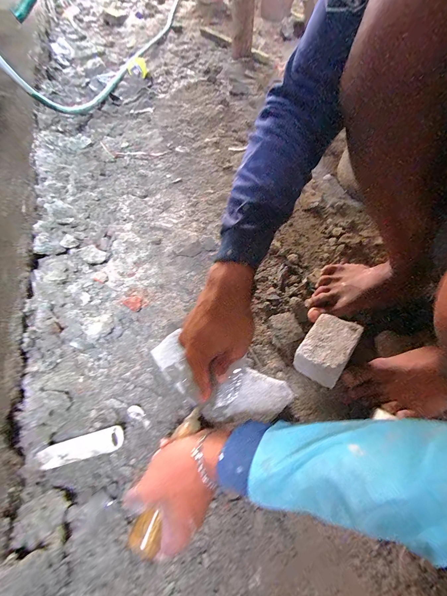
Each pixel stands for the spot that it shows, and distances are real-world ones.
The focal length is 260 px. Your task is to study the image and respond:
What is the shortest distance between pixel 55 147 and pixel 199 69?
0.74 meters

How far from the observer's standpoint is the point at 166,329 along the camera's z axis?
1.640 feet

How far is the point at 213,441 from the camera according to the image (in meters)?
0.27

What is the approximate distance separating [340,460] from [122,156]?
0.89 metres

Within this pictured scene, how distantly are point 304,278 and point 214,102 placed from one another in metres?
0.78

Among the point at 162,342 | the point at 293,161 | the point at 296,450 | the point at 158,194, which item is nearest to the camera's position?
the point at 296,450

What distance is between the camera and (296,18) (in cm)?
128.8

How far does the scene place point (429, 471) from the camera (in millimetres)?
181

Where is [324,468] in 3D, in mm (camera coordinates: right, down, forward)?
(85, 143, 216)

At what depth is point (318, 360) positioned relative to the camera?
40.5 cm

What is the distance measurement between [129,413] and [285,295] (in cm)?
36.8

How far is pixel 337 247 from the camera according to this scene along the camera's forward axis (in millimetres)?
591

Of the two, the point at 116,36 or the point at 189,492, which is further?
the point at 116,36

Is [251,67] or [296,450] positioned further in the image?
[251,67]

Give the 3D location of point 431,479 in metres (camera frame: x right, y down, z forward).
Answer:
(0.144, 0.125, 0.177)

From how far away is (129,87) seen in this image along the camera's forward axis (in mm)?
975

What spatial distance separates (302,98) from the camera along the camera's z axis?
0.28 meters

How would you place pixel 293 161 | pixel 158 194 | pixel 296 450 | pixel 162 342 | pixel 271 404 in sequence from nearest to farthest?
pixel 296 450 < pixel 293 161 < pixel 271 404 < pixel 162 342 < pixel 158 194

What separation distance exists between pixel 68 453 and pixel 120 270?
0.35 metres

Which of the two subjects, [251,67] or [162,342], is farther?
[251,67]

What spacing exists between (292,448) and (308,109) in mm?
357

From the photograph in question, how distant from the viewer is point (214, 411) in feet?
1.24

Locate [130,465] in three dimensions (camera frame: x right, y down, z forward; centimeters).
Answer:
(-14.4, 26.0, 39.9)
